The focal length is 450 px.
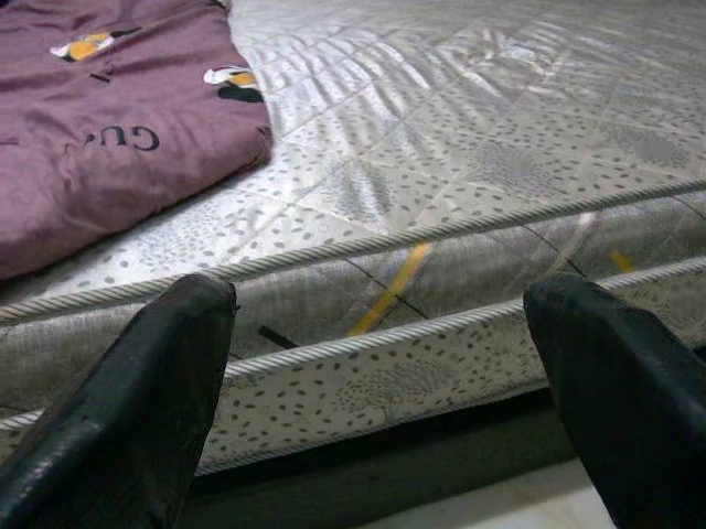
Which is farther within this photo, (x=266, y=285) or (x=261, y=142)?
(x=261, y=142)

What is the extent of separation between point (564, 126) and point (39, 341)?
51.4 centimetres

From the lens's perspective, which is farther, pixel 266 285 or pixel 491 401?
pixel 491 401

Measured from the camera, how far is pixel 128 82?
556mm

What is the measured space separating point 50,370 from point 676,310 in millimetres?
523

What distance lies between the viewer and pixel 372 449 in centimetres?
44.3

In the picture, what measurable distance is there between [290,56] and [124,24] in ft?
1.002

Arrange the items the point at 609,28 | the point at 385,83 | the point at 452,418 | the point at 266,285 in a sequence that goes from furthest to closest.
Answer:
1. the point at 609,28
2. the point at 385,83
3. the point at 452,418
4. the point at 266,285

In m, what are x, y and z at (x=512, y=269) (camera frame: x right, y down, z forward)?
(0.126, 0.008, 0.354)

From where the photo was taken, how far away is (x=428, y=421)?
17.80 inches

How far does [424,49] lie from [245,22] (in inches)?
15.33

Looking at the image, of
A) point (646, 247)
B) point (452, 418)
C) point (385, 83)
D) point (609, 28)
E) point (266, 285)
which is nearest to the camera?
point (266, 285)

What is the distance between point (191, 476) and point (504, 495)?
0.611 metres

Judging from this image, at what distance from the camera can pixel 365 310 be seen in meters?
0.335

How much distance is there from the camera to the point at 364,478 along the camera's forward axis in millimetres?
464

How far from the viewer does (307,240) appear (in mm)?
342

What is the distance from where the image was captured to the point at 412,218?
0.362 metres

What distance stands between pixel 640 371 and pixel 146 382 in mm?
70

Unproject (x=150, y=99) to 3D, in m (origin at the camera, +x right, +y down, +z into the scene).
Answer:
(-0.229, -0.181, 0.510)

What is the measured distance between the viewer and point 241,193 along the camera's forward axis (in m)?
0.397

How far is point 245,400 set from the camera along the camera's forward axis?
1.144ft

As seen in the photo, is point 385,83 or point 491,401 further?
point 385,83

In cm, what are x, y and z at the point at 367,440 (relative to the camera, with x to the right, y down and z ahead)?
(1.5, 17.8, 44.1)
